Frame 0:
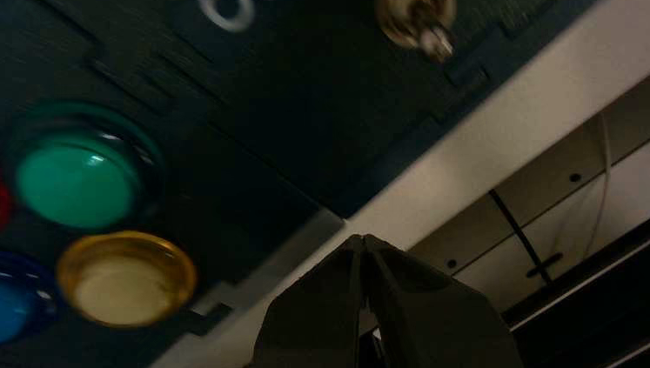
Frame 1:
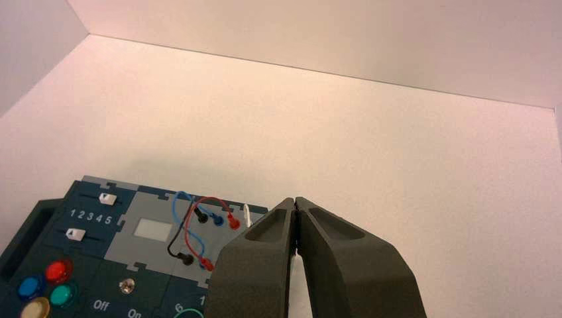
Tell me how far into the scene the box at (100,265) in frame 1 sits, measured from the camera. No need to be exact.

About 355 millimetres

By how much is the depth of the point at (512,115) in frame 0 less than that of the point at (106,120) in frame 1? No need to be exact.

412 millimetres

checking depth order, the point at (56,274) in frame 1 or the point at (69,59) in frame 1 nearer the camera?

The point at (56,274) in frame 1

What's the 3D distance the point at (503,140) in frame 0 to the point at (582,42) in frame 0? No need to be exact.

About 61 millimetres

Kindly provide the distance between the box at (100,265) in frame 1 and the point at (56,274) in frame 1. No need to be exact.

About 50 millimetres

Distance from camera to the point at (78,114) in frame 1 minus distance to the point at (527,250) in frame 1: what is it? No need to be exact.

About 231 millimetres

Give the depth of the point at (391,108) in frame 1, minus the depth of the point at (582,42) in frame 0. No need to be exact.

380 millimetres

